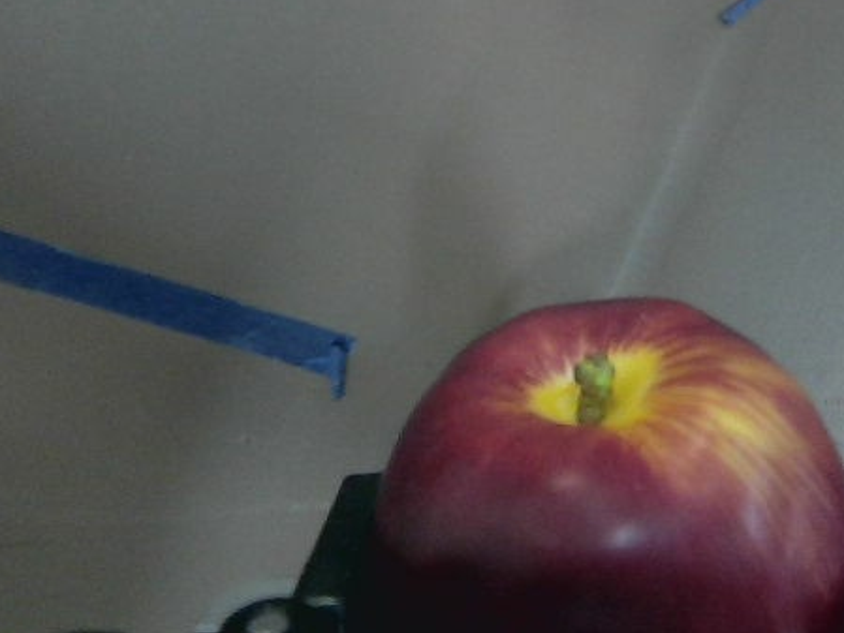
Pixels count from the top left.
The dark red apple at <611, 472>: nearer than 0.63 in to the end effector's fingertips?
no

